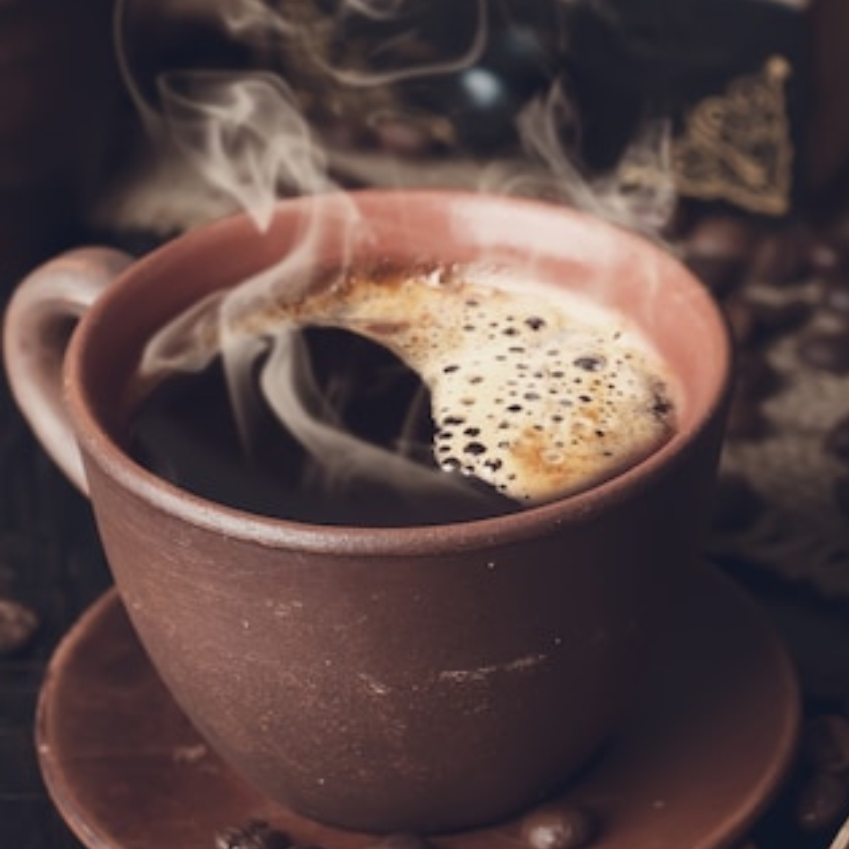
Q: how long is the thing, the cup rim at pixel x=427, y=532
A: 3.6 in.
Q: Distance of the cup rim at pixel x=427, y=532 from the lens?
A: 22.3 in.
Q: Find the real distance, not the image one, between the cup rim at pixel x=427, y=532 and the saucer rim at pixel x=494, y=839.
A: 2.5 in.
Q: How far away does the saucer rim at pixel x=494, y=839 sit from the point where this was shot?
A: 23.8 in.
